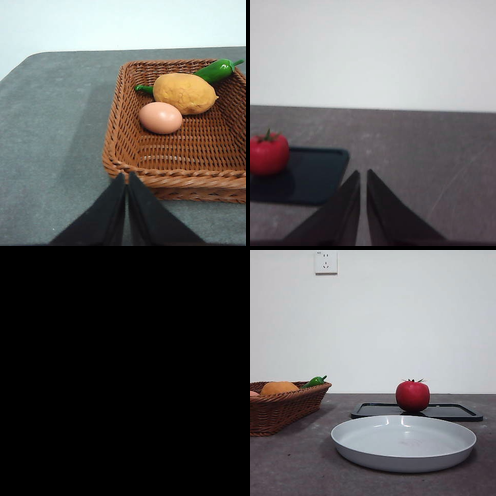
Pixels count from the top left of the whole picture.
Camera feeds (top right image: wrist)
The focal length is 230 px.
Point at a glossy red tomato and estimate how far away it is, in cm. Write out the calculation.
Location: (265, 152)
Edges: (257, 135), (274, 173)
Size in the image = √((274 - 257)² + (173 - 135)²) = 42 px
Actual size ≈ 7.5 cm
Distance from the camera = focal length · actual size / size in the image = 230 · 7.5 / 42 = 41.1 cm
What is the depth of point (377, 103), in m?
0.732
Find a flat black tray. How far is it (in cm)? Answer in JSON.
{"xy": [312, 177], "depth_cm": 40.4}
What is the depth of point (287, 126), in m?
0.615
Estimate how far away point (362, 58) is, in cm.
68.5
